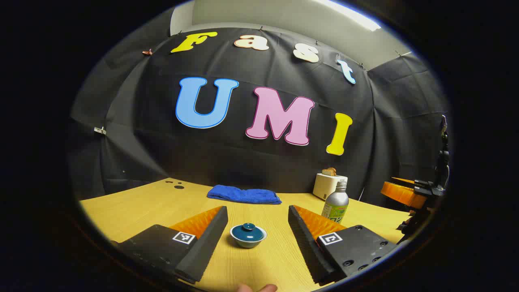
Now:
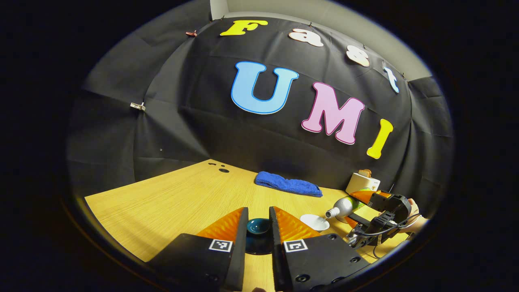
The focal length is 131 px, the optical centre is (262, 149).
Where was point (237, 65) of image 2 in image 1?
[181, 81]
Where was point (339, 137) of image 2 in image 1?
[290, 139]
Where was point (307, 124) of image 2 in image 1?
[251, 131]
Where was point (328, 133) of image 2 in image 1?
[276, 137]
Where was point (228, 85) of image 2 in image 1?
[173, 103]
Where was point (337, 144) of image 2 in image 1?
[289, 147]
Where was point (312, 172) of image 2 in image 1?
[268, 179]
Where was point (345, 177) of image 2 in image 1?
[308, 179]
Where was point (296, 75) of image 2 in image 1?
[236, 84]
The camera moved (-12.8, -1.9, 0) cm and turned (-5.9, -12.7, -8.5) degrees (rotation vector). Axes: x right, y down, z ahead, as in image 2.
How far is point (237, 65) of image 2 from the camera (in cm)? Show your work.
Same point in image 1: (181, 81)
Lens distortion: too large to triangulate
Depth by eye ≈ 58.9 cm
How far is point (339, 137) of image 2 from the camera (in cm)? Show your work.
Same point in image 1: (290, 139)
Lens distortion: too large to triangulate
Depth by eye ≈ 68.5 cm
